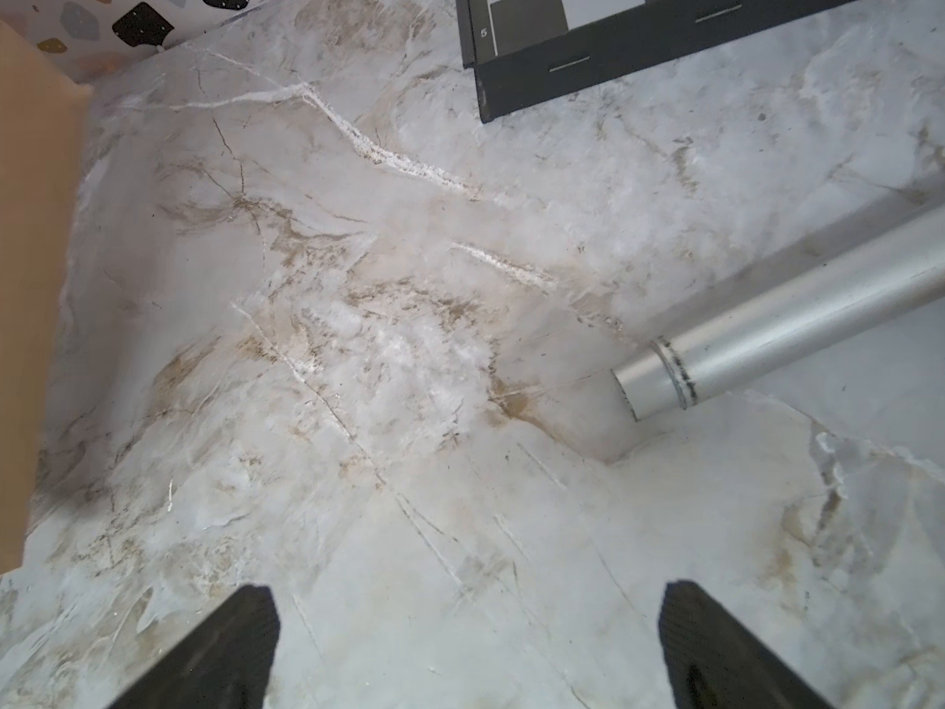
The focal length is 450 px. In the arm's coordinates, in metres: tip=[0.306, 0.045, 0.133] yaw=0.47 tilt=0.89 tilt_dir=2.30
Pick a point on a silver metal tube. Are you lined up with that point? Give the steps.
Silver metal tube: at (849, 295)
Where the gripper would land if lowered straight down: (553, 575)
Offset right in the picture ~ 0.124 m
Offset up in the picture ~ 0.096 m
Picture right, in the arm's axes = (cos(yaw), sin(yaw)) = (cos(0.47), sin(0.47)) = (0.892, 0.453)
Picture up, in the arm's axes = (-sin(yaw), cos(yaw)) = (-0.453, 0.892)
Move = offset right * picture right + offset up * picture up = 0.124 * (0.892, 0.453) + 0.096 * (-0.453, 0.892) = (0.067, 0.142) m
Target = tip + move = (0.306, 0.045) + (0.067, 0.142) = (0.373, 0.187) m
Distance to move = sqrt(0.067**2 + 0.142**2) = 0.157 m
Lined up (within 0.02 m)? 0.157 >= 0.02, so no
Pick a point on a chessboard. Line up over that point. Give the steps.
Chessboard: at (604, 5)
Where the gripper would land if lowered straight down: (553, 575)
Offset right in the picture ~ 0.050 m
Offset up in the picture ~ 0.261 m
Picture right, in the arm's axes = (cos(yaw), sin(yaw)) = (cos(0.47), sin(0.47)) = (0.892, 0.453)
Picture up, in the arm's axes = (-sin(yaw), cos(yaw)) = (-0.453, 0.892)
Move = offset right * picture right + offset up * picture up = 0.050 * (0.892, 0.453) + 0.261 * (-0.453, 0.892) = (-0.074, 0.255) m
Target = tip + move = (0.306, 0.045) + (-0.074, 0.255) = (0.232, 0.300) m
Distance to move = sqrt((-0.074)**2 + 0.255**2) = 0.266 m
Lined up to begin with (within 0.02 m)? 0.266 >= 0.02, so no
